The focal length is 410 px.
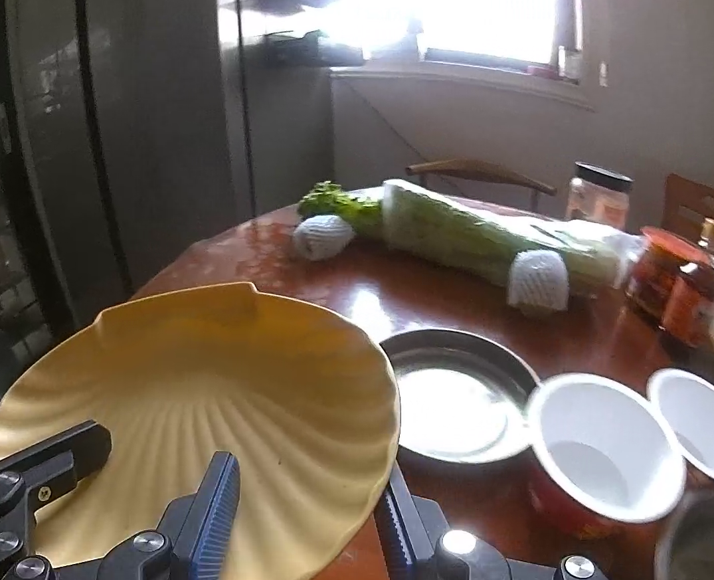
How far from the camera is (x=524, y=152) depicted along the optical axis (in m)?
1.28

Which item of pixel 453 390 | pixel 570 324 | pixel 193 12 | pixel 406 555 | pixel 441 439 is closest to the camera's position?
pixel 406 555

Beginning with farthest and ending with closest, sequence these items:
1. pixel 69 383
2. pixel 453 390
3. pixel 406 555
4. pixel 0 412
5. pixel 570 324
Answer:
pixel 570 324 > pixel 453 390 > pixel 69 383 > pixel 0 412 > pixel 406 555

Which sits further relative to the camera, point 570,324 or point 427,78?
point 427,78

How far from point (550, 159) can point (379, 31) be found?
73.3cm

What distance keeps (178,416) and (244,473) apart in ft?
0.14

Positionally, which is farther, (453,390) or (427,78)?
(427,78)

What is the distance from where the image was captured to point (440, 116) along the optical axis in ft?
4.33

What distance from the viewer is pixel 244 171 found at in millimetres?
956

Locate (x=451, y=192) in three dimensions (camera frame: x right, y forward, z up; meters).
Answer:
(0.328, 1.365, 0.341)

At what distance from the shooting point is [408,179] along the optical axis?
1420 millimetres

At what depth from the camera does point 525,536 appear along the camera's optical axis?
0.19 meters

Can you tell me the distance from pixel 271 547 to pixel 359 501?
2.7 cm

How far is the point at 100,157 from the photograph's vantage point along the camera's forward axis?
100.2cm

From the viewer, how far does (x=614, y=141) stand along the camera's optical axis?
3.744 feet

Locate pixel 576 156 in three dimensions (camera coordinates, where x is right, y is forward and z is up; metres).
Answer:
(0.754, 1.217, 0.481)

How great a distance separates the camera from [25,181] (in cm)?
114.8

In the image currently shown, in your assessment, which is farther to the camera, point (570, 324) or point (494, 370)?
point (570, 324)

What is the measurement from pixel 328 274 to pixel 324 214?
0.302ft

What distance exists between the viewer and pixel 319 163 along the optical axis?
1355 mm

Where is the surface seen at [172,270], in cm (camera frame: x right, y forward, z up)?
(-22.2, 46.4, 2.9)

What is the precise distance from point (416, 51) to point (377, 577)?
4.883 feet

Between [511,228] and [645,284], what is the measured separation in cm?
19.2
